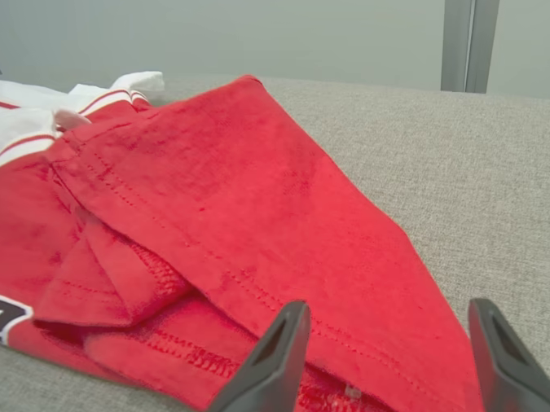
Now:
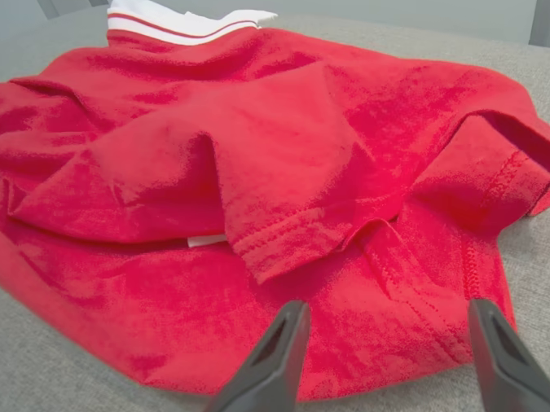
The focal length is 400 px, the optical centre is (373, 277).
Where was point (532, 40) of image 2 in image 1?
[444, 85]
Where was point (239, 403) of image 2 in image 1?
on the gripper
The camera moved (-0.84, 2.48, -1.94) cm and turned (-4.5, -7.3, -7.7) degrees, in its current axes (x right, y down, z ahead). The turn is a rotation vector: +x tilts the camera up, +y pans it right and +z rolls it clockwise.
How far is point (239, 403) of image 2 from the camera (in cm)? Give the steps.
Match in image 1: it moves with the camera, so can't triangulate
Depth by eye ≈ 7.3 cm
